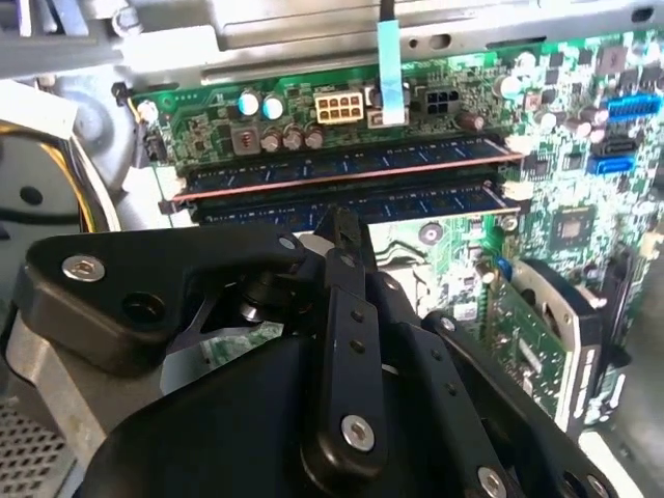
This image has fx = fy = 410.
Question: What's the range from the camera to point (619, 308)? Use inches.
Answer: approx. 8.6 in

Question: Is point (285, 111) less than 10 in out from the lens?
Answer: yes

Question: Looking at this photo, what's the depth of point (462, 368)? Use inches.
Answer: approx. 4.2 in

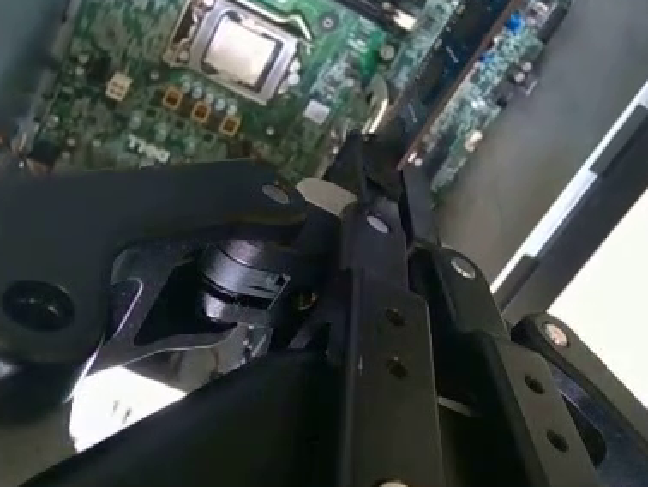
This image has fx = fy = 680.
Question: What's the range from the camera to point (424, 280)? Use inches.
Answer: approx. 5.0 in

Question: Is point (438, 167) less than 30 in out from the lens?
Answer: yes

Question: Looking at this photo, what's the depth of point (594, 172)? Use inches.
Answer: approx. 10.6 in

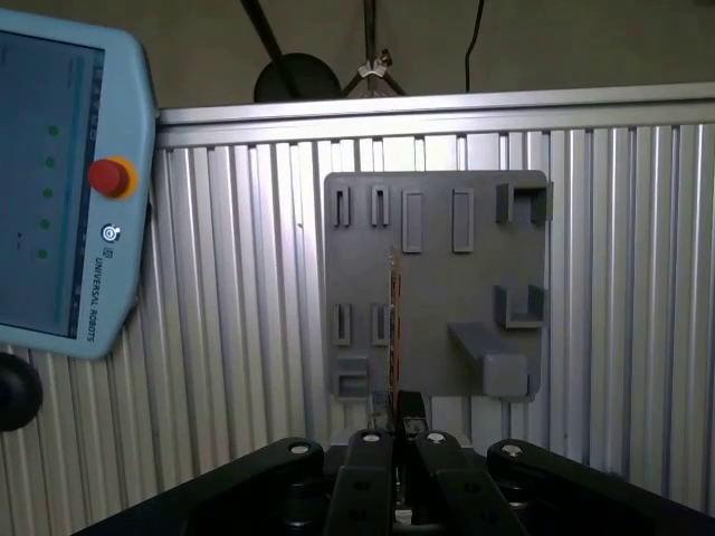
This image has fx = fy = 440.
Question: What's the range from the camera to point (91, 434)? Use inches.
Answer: approx. 17.7 in

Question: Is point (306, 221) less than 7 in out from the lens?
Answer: no

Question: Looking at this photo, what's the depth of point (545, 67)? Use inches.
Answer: approx. 48.9 in

